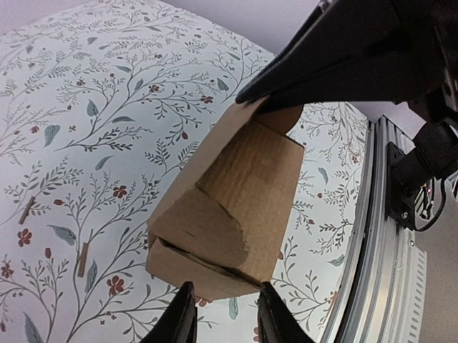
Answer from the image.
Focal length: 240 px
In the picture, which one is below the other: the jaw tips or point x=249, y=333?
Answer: In the picture, point x=249, y=333 is below the jaw tips.
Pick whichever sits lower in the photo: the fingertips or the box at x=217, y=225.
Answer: In the photo, the fingertips appear lower than the box at x=217, y=225.
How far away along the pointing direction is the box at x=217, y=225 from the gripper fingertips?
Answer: 1.2 cm or so.
